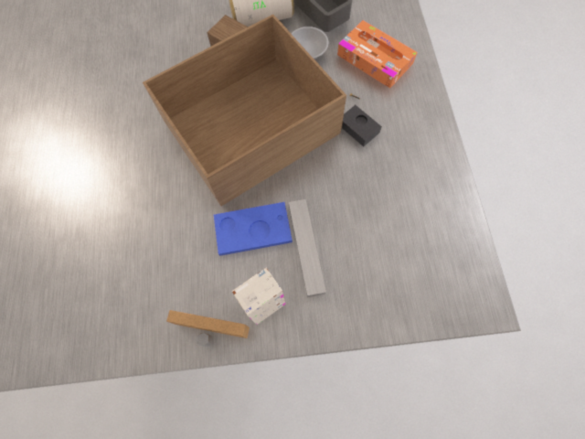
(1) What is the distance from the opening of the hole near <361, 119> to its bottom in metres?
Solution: 0.006
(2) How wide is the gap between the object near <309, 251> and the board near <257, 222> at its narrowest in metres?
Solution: 0.006
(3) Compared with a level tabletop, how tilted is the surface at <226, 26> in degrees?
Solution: 0
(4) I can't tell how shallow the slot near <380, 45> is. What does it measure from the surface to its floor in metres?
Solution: 0.010
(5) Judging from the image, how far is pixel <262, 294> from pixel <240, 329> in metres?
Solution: 0.083
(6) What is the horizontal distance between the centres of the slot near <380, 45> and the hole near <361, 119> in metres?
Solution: 0.169
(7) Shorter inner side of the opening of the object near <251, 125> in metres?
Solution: 0.202
